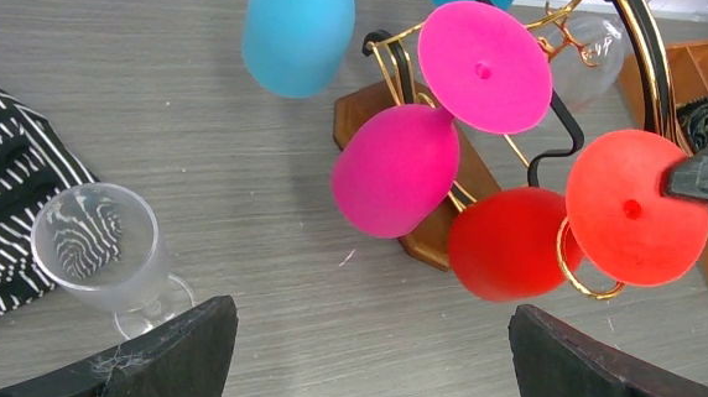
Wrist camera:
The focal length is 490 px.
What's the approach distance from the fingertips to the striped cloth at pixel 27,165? Roughly 22.8 cm ahead of the tips.
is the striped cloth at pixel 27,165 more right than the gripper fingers Nope
